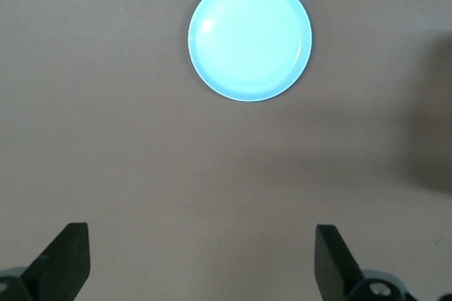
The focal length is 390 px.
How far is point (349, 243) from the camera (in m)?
0.635
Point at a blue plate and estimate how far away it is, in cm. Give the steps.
Location: (250, 27)
Edge pixels: (188, 39), (311, 39)
Span in the image = 311 - 188 = 123 px
True span ≈ 18.6 cm
Depth = focal length · true span / span in the image = 390 · 18.6 / 123 = 59.0 cm
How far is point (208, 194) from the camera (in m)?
0.628
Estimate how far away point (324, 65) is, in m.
0.599
